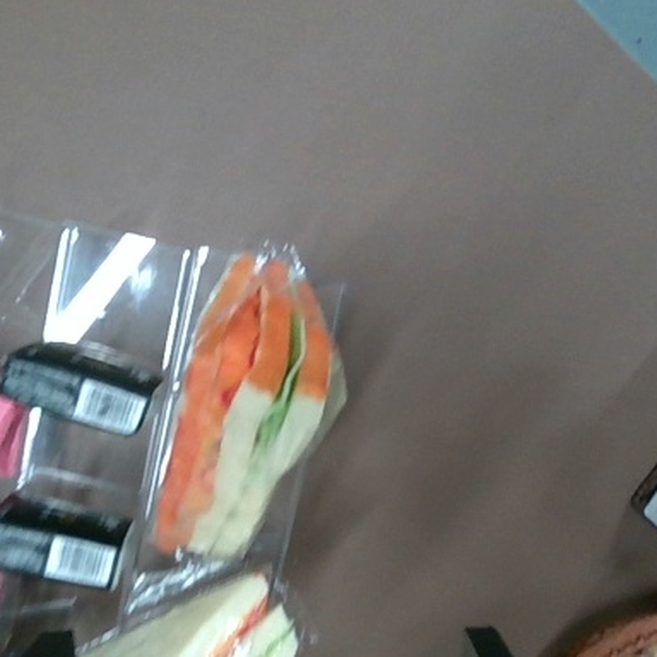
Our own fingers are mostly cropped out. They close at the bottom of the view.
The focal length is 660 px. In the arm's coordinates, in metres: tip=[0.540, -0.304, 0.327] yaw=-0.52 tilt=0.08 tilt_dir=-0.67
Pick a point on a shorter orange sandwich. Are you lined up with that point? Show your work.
Shorter orange sandwich: at (250, 401)
Where the gripper would land: (271, 494)
Error right in the image ≈ -0.006 m
Error up in the image ≈ 0.045 m
Image right, in the arm's axes = (cos(yaw), sin(yaw)) = (cos(-0.52), sin(-0.52)) = (0.868, -0.497)
Image up, in the arm's axes = (-sin(yaw), cos(yaw)) = (0.497, 0.868)
Move = error right × image right + error up × image up = -0.006 × (0.868, -0.497) + 0.045 × (0.497, 0.868) = (0.017, 0.042) m
New position = tip + move = (0.540, -0.304) + (0.017, 0.042) = (0.557, -0.262) m
Length of the move = √(0.017² + 0.042²) = 0.045 m
Lined up (within 0.02 m)? 0.045 ≥ 0.02, so no
